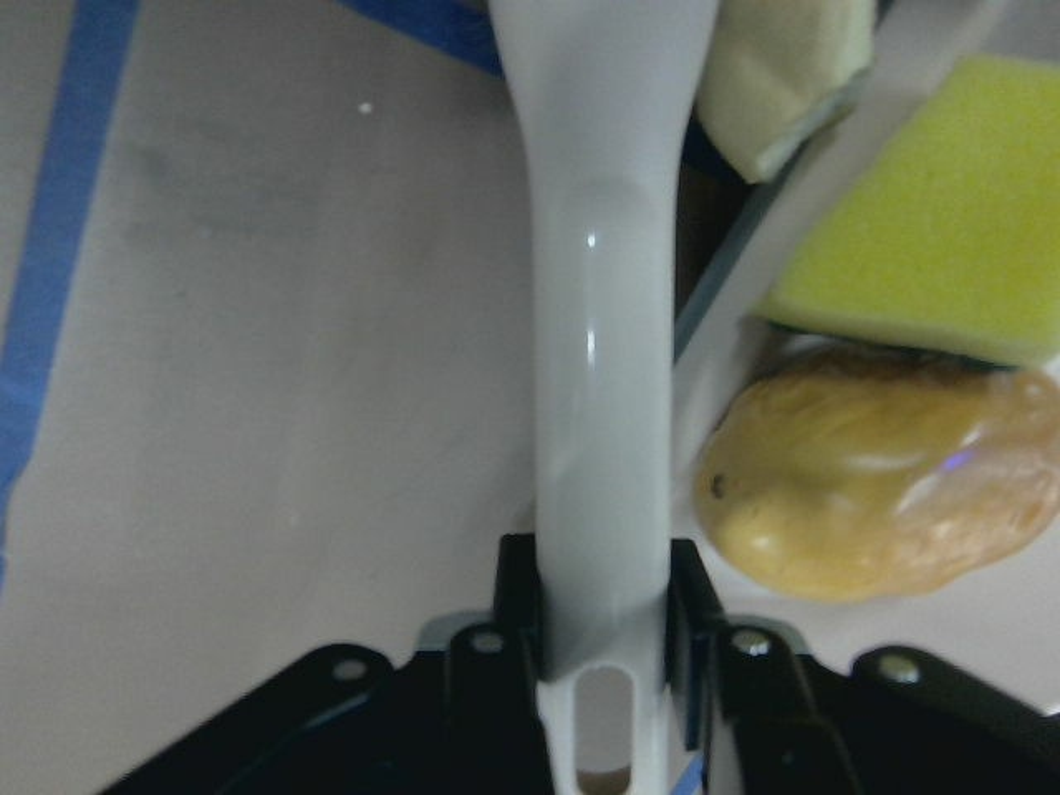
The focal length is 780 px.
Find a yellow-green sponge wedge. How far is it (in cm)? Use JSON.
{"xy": [936, 255], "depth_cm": 15.3}
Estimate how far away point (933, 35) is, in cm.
18.2
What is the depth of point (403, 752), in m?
0.10
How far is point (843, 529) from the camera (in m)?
0.17
